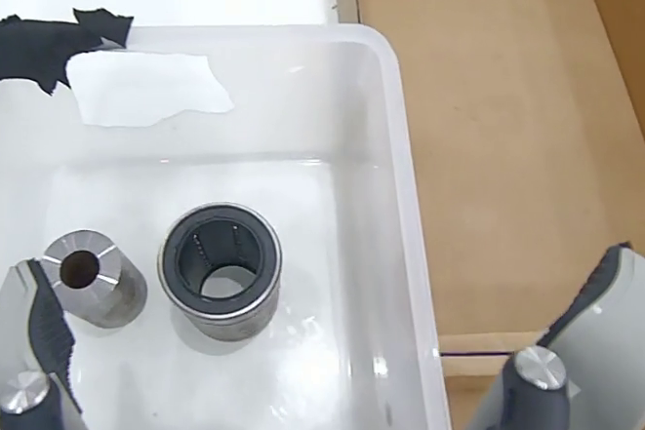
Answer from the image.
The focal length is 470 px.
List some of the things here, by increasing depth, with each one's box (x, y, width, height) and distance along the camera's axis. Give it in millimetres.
silver metal cylinder: [40, 230, 107, 98]; 221 mm
silver metal cylinder: [158, 204, 124, 137]; 255 mm

